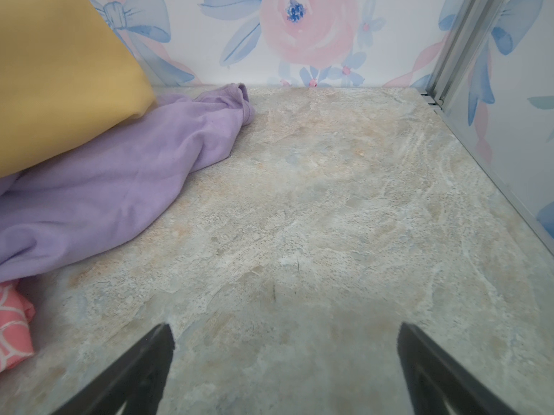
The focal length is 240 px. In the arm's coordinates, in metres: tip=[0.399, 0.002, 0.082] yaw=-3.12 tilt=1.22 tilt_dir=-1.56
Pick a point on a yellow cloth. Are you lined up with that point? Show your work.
Yellow cloth: at (54, 82)
Spot straight below the gripper: (280, 374)
Error right in the image ≈ -0.162 m
Error up in the image ≈ 0.149 m
Image right, in the arm's axes = (cos(yaw), sin(yaw)) = (cos(-3.12), sin(-3.12)) = (-1.000, -0.022)
Image up, in the arm's axes = (-sin(yaw), cos(yaw)) = (0.022, -1.000)
Move = error right × image right + error up × image up = -0.162 × (-1.000, -0.022) + 0.149 × (0.022, -1.000) = (0.165, -0.145) m
New position = tip + move = (0.399, 0.002) + (0.165, -0.145) = (0.564, -0.143) m
Length of the move = √(0.165² + (-0.145)²) = 0.220 m
Lined up (within 0.02 m)? 0.220 ≥ 0.02, so no
